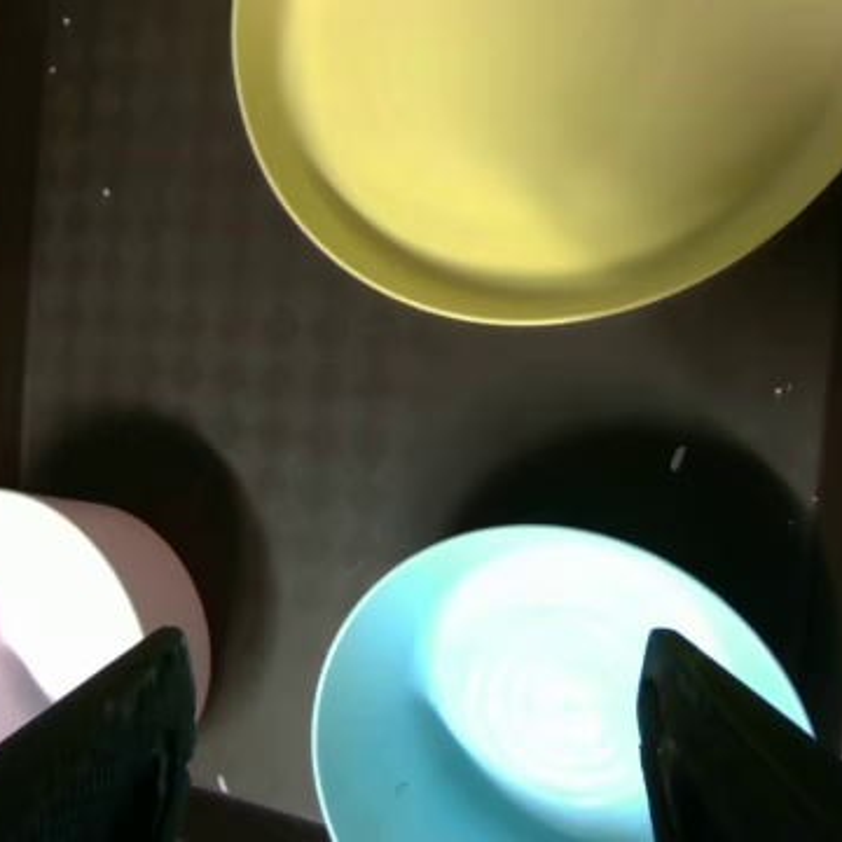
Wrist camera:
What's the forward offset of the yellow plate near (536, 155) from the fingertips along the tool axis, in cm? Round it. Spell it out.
Sixteen centimetres.
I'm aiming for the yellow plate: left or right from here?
Right.
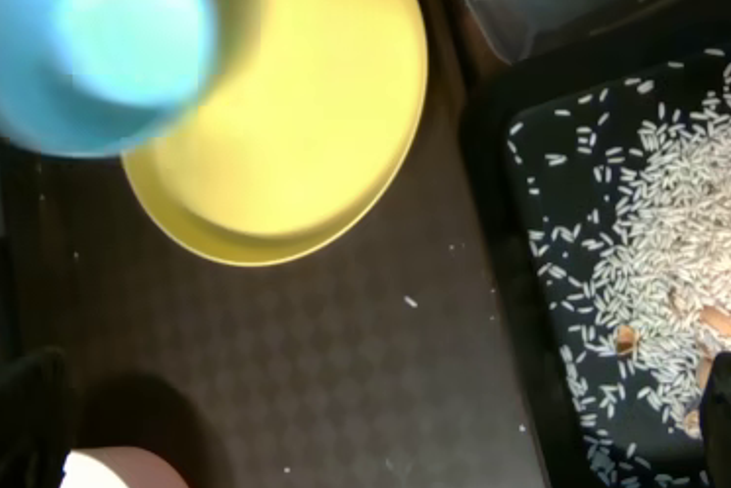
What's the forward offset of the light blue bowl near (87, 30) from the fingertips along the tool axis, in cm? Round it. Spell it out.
Twenty-eight centimetres.
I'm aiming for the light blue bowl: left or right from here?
Left.
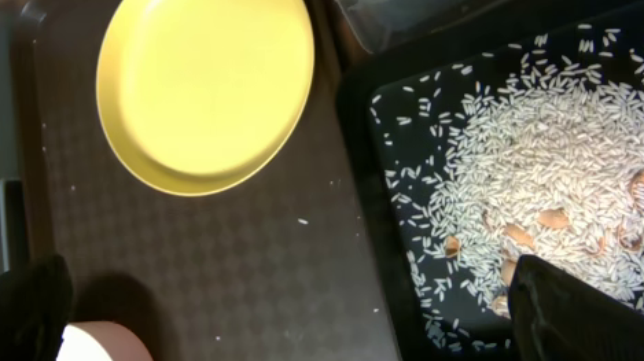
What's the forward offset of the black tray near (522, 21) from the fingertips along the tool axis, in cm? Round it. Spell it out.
Nineteen centimetres.
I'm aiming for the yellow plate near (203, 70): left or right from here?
Left.
